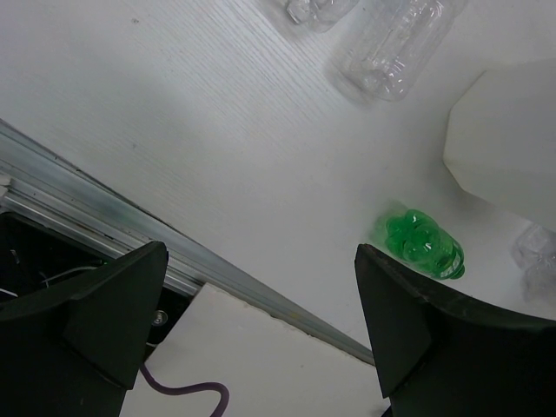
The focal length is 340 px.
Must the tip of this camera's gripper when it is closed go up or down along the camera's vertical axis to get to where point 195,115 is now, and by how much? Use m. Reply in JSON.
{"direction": "up", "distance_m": 0.108}

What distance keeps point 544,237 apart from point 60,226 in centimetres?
68.3

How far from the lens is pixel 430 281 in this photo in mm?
99

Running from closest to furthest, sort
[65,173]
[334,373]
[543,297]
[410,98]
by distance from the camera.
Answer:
1. [65,173]
2. [410,98]
3. [334,373]
4. [543,297]

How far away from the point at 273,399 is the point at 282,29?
463mm

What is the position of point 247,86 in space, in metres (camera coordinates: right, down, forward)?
(-0.023, -0.121, 0.328)

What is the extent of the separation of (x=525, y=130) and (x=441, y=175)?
0.128 m

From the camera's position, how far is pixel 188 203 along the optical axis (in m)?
0.350

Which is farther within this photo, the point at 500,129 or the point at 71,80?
the point at 500,129

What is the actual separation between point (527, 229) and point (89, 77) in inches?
24.58

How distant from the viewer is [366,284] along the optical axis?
133 millimetres

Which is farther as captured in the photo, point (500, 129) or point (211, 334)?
point (211, 334)

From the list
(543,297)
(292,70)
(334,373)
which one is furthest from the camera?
(543,297)

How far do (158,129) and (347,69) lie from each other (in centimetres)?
20.1

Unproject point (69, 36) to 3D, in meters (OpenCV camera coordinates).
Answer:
(-0.163, -0.142, 0.273)

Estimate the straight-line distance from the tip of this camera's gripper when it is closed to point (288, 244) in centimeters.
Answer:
25.6

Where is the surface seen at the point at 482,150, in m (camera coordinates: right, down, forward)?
(0.226, -0.065, 0.362)

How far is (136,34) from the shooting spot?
286mm

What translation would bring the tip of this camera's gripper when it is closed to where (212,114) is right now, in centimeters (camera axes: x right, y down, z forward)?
(-5.1, -11.0, 17.8)

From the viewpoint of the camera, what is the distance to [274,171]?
367 millimetres

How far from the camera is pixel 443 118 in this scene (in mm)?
411

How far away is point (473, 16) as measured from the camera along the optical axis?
378 mm

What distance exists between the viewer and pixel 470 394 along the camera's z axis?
66 millimetres

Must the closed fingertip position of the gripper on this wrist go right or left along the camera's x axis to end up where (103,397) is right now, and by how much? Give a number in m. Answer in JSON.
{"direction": "left", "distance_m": 0.043}

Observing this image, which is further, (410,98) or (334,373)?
(334,373)

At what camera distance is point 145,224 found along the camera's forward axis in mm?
344
